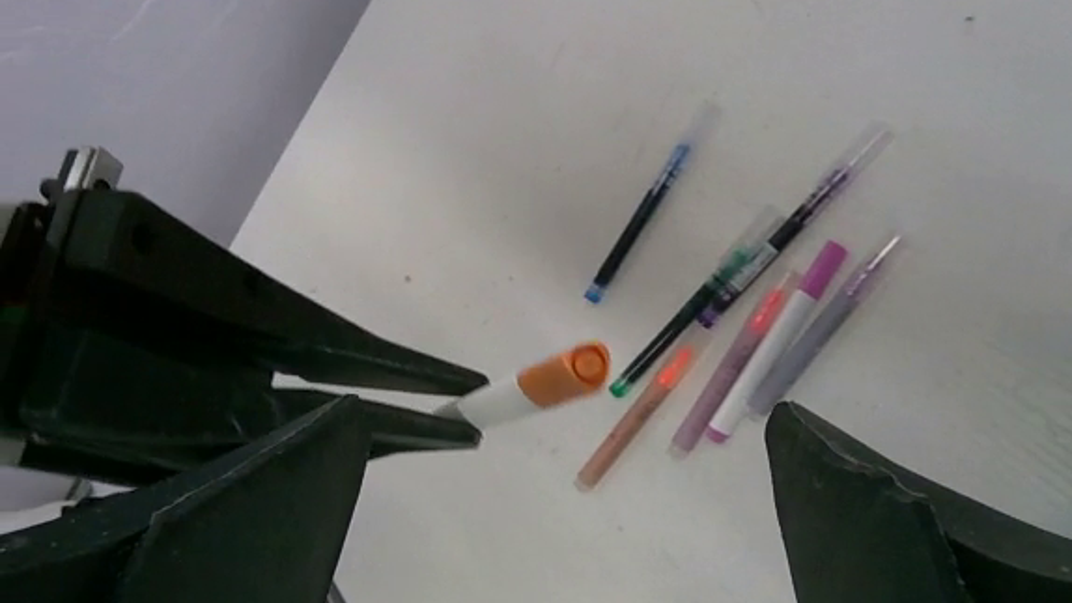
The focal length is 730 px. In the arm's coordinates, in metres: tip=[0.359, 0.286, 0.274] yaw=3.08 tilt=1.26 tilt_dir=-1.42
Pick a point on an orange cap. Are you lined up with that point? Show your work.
Orange cap: pixel (564, 372)
Where the gripper would land if lowered straight down: (868, 501)
Error right in the image: about -0.017 m
Error up in the image: about 0.016 m
Image right, in the arm's axes = (cos(yaw), sin(yaw)) = (cos(3.08), sin(3.08)) = (-0.998, 0.062)
Image up, in the arm's axes = (-sin(yaw), cos(yaw)) = (-0.062, -0.998)
Move = error right * image right + error up * image up = -0.017 * (-0.998, 0.062) + 0.016 * (-0.062, -0.998) = (0.016, -0.017) m
Target = tip + move = (0.359, 0.286) + (0.016, -0.017) = (0.375, 0.269) m
Length of the move = sqrt(0.016^2 + (-0.017)^2) = 0.023 m
Lined up (within 0.02 m)? 0.023 >= 0.02, so no
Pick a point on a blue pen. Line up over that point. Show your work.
Blue pen: pixel (645, 219)
Where the gripper would land if lowered straight down: (868, 501)
Error right in the image: about -0.113 m
Error up in the image: about 0.174 m
Image right, in the arm's axes = (cos(yaw), sin(yaw)) = (cos(3.08), sin(3.08)) = (-0.998, 0.062)
Image up, in the arm's axes = (-sin(yaw), cos(yaw)) = (-0.062, -0.998)
Move = error right * image right + error up * image up = -0.113 * (-0.998, 0.062) + 0.174 * (-0.062, -0.998) = (0.102, -0.181) m
Target = tip + move = (0.359, 0.286) + (0.102, -0.181) = (0.461, 0.105) m
Length of the move = sqrt(0.102^2 + (-0.181)^2) = 0.208 m
Already lined up (within 0.02 m)? 0.208 >= 0.02, so no
